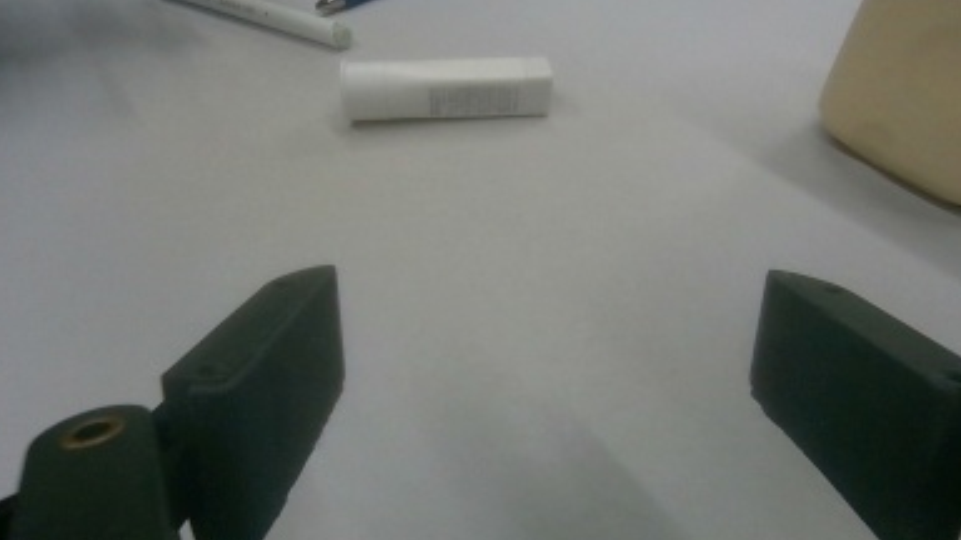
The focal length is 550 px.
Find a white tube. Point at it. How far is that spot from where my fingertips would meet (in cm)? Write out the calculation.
Where the fingertips would meet: at (540, 289), depth: about 11.2 cm
White tube: at (449, 86), depth: about 23.0 cm
Forward = object depth - fingertip depth = 23.0 - 11.2 = 11.8 cm
Right of the fingertips: about -2.9 cm
Down from the fingertips: about -7.9 cm
Distance = sqrt(forward^2 + right^2 + down^2) = sqrt(11.8^2 + (-2.9)^2 + (-7.9)^2) = 14.5 cm
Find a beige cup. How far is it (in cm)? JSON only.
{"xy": [939, 81], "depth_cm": 18.2}
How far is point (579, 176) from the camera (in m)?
0.22
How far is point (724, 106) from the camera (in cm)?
25.3
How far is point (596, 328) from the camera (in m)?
0.17
